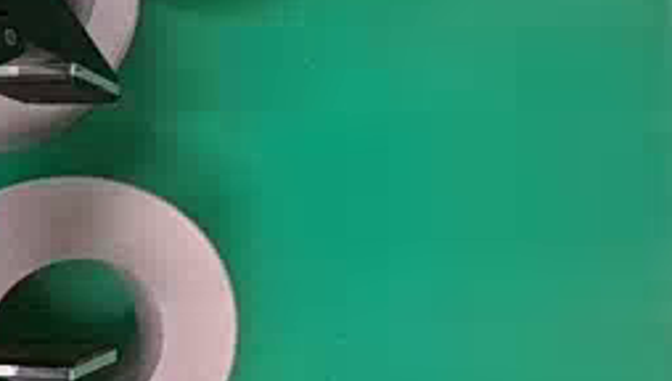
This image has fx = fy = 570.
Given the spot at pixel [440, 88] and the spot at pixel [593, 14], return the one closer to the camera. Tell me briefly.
It's the spot at pixel [440, 88].
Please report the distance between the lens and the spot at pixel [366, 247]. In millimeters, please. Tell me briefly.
298 mm or so.
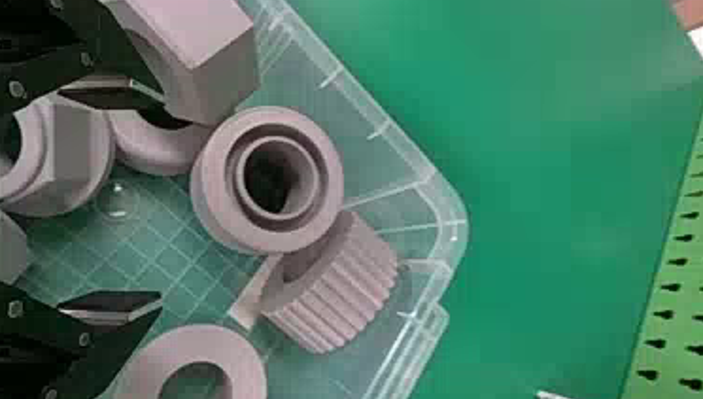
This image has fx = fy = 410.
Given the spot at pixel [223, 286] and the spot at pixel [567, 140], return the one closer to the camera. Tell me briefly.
It's the spot at pixel [223, 286].
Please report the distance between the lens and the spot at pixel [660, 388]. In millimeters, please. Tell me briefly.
558 mm or so.
